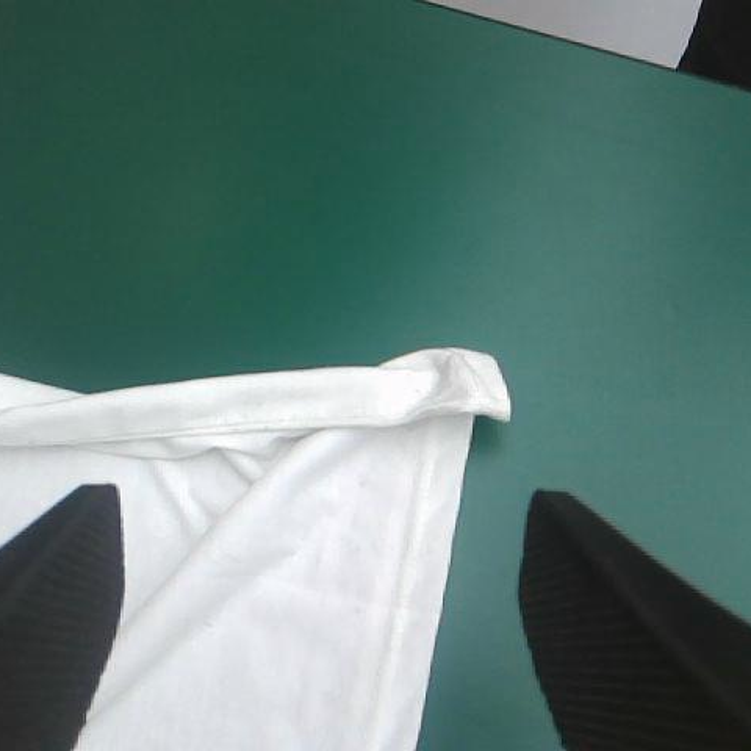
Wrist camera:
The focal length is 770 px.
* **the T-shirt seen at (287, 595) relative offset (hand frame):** Left 1.4 centimeters, down 14.9 centimeters, forward 17.2 centimeters.
